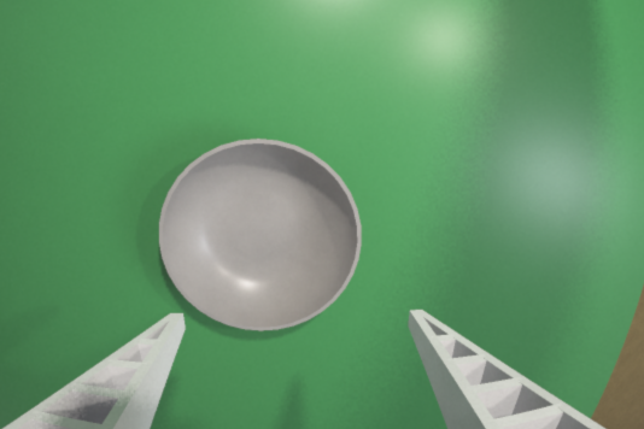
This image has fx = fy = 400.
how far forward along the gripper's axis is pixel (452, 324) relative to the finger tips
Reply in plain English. 18.7 cm.
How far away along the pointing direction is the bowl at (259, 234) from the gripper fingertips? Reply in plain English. Around 17.6 cm forward.
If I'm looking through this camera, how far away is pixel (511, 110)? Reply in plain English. 30.5 cm, roughly.
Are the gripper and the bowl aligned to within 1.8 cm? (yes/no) no
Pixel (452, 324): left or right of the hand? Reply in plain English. Right, I think.
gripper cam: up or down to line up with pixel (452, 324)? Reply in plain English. Should be down.
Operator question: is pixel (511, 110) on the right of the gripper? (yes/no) yes
